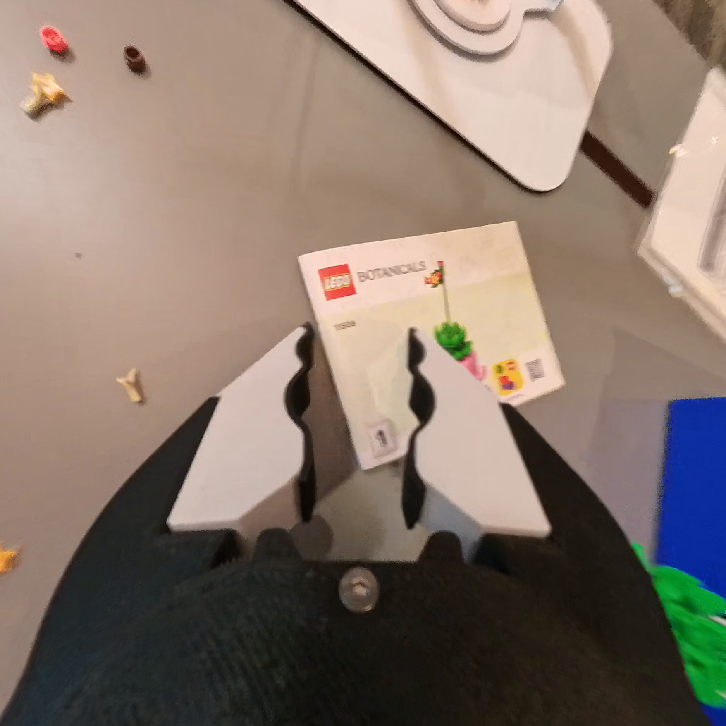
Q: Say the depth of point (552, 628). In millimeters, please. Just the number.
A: 47
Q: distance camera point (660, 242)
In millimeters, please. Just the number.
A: 244
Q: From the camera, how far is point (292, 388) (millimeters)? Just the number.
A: 98
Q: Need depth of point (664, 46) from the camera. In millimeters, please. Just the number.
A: 266
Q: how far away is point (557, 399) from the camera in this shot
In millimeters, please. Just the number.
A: 202
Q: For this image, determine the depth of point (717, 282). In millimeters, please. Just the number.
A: 263
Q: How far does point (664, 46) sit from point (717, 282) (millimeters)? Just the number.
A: 196
